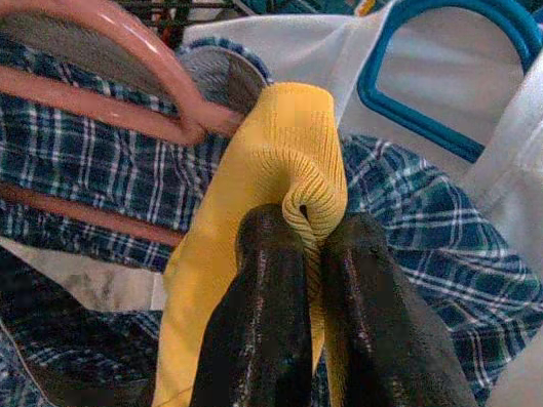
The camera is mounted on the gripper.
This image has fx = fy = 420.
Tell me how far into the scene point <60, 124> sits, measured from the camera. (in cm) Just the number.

14.9

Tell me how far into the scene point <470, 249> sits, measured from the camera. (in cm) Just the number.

14.8

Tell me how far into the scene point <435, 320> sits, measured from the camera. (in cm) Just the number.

6.5

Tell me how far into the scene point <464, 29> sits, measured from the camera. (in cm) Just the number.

18.3

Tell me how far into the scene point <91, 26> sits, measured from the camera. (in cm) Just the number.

10.9

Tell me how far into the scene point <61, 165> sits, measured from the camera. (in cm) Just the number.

16.2

